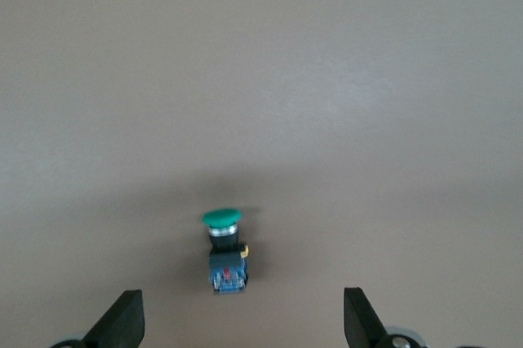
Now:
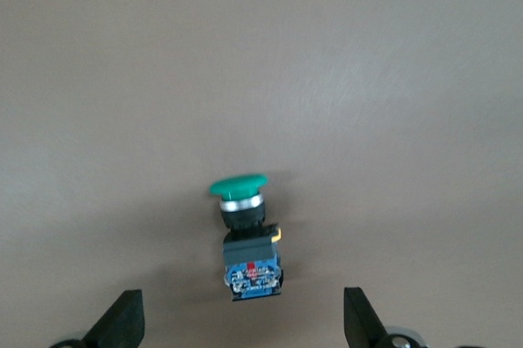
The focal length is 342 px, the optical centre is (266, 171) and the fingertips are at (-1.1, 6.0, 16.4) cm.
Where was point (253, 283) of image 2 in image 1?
[227, 283]
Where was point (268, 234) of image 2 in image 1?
[238, 250]
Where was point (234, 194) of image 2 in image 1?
[218, 225]
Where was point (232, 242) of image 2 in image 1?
[215, 255]
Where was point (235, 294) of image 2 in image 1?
[215, 290]
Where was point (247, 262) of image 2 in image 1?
[224, 267]
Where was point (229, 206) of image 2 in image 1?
[214, 232]
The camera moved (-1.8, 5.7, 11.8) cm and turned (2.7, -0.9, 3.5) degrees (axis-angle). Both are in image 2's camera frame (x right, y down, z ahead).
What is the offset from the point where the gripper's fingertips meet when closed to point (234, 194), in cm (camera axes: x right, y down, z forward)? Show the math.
Same point in image 1: (218, 225)
Lens distortion: small
Without the rotation = (218, 225) rotated by (-2.7, 0.9, -3.5) degrees = (227, 244)
Parallax in y = 244 - 194 = 50 px
Pixels from centre = 244 - 171 = 73 px
Depth = (focal length · move down - pixels from centre · move ahead) / parallax = (342 · 5.7 - 73 · 11.8) / 50 = (1949.4 - 861.4) / 50 = 1088 / 50 = 21.8 cm
Right of the camera = (x - centre x) · depth / focal length = (234 - 266) · 21.8 / 342 = -2.0 cm
Down from the camera = (y - centre y) · depth / focal length = (194 - 171) · 21.8 / 342 = 1.5 cm
From the fingertips = (right, down, depth) - fingertips = (-2.0, 1.5, 21.8) - (-1.1, 6.0, 16.4) = (-0.9, -4.5, 5.4) cm
Between the fingers? no
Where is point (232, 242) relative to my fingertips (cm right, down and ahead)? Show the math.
Same point in image 1: (215, 255)
Lens distortion: small
Without the rotation = (215, 255) rotated by (-2.7, 0.9, -3.5) degrees = (226, 275)
Parallax in y = 275 - 242 = 33 px
Pixels from centre = 275 - 171 = 104 px
Depth = (focal length · move down - pixels from centre · move ahead) / parallax = (342 · 5.7 - 104 · 11.8) / 33 = (1949.4 - 1227.2) / 33 = 722.2 / 33 = 21.9 cm
Right of the camera = (x - centre x) · depth / focal length = (232 - 266) · 21.9 / 342 = -2.2 cm
Down from the camera = (y - centre y) · depth / focal length = (242 - 171) · 21.9 / 342 = 4.5 cm
From the fingertips = (right, down, depth) - fingertips = (-2.2, 4.5, 21.9) - (-1.1, 6.0, 16.4) = (-1.1, -1.5, 5.5) cm
Between the fingers? no
